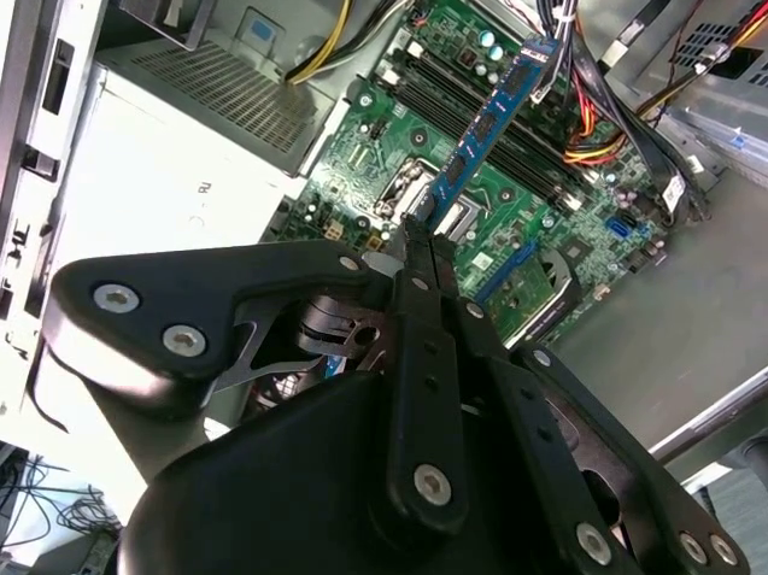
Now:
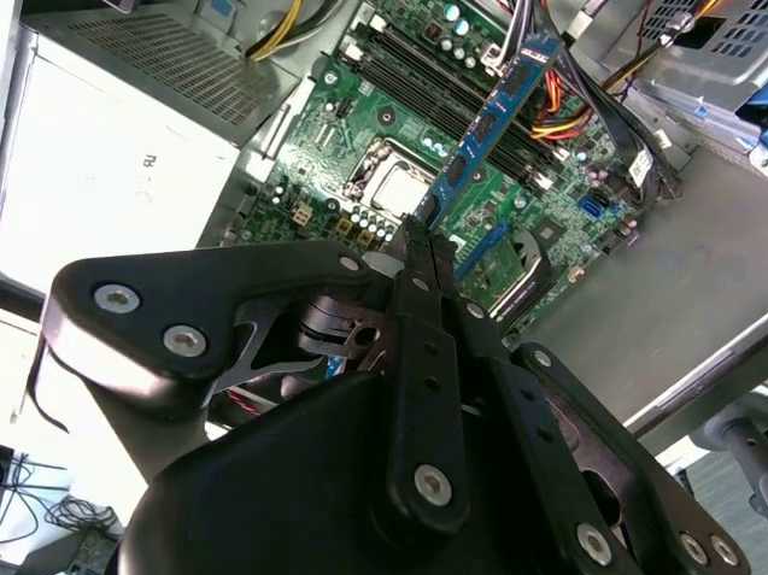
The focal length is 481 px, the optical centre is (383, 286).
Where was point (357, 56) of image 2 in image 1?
[394, 80]
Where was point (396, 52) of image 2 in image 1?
[430, 76]
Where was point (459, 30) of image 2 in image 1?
[494, 56]
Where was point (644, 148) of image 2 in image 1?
[677, 174]
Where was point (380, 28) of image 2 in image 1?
[417, 54]
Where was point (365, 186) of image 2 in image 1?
[396, 204]
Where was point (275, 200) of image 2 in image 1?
[307, 218]
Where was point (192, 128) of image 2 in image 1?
[246, 157]
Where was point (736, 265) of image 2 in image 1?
[767, 289]
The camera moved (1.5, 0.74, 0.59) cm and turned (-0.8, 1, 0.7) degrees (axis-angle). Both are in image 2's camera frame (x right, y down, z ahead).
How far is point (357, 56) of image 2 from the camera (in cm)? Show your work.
Same point in image 1: (394, 80)
Lens distortion: small
With the camera's turn undone = (394, 80) rotated by (0.8, -1, -0.7) degrees = (383, 72)
Disparity in x = 383 − 357 = 26 px
Pixels from centre = 383 − 383 = 0 px
Depth = (focal length × move right − pixels from centre × move ahead) ÷ disparity = (481 × 1.5 − 0 × 0.59) ÷ 26 = (721.5 − 0) ÷ 26 = 721.5 ÷ 26 = 27.8 cm
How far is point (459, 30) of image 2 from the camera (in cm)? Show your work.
Same point in image 1: (494, 56)
Lens distortion: small
With the camera's turn undone = (494, 56) rotated by (0.8, -1, -0.7) degrees = (483, 47)
Disparity in x = 483 − 459 = 24 px
Pixels from centre = 483 − 383 = 100 px
Depth = (focal length × move right − pixels from centre × move ahead) ÷ disparity = (481 × 1.5 − 100 × 0.59) ÷ 24 = (721.5 − 59) ÷ 24 = 662.5 ÷ 24 = 27.6 cm
